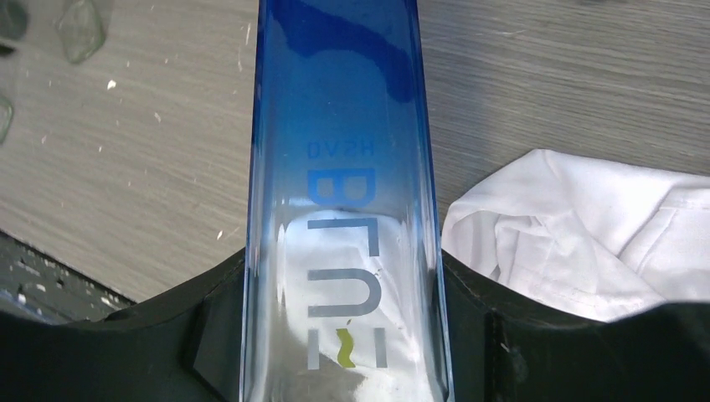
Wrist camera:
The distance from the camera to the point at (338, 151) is 11.0 cm.
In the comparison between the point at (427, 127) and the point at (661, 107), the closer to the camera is the point at (427, 127).
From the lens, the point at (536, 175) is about 23.0 cm away.
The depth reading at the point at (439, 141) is 25.8 cm.
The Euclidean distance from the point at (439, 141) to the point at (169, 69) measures 24.7 cm.
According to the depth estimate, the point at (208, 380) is 8.5 cm from the camera.
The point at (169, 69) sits 32.3 cm from the camera.
